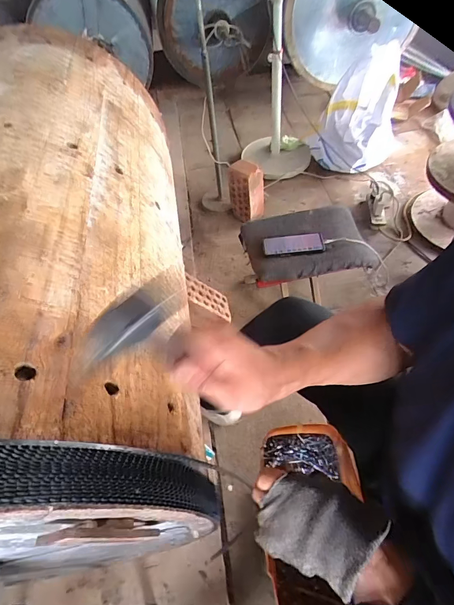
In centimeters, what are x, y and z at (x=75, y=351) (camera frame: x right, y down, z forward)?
(-15.6, 5.0, 36.1)

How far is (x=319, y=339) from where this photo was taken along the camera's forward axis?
0.406 m

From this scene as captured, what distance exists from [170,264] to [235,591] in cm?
68.5

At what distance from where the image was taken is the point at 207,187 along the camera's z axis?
1568 mm

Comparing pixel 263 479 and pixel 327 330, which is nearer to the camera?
pixel 263 479

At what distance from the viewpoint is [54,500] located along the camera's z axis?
0.897 ft

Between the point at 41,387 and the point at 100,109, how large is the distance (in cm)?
61.6

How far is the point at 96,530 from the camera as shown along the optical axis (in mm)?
319

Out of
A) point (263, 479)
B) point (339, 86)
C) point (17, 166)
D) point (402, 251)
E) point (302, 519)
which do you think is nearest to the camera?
point (302, 519)

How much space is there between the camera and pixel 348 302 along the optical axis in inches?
46.15

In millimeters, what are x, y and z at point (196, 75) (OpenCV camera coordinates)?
(-163, -1222, 1890)

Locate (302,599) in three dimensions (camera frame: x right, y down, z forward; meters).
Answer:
(0.091, 0.360, 0.425)

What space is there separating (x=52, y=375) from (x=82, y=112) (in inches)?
21.17

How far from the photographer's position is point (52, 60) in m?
0.724

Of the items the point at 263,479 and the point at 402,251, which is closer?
the point at 263,479

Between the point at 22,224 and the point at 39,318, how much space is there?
138 mm

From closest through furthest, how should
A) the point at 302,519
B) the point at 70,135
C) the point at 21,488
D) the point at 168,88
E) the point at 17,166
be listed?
the point at 21,488
the point at 302,519
the point at 17,166
the point at 70,135
the point at 168,88

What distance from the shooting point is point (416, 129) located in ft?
5.499

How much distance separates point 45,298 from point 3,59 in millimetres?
611

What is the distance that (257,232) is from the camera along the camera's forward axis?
1003mm

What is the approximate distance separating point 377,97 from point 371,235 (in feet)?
2.099

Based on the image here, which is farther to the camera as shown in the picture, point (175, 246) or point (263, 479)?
point (175, 246)

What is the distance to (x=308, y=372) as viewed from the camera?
0.381m
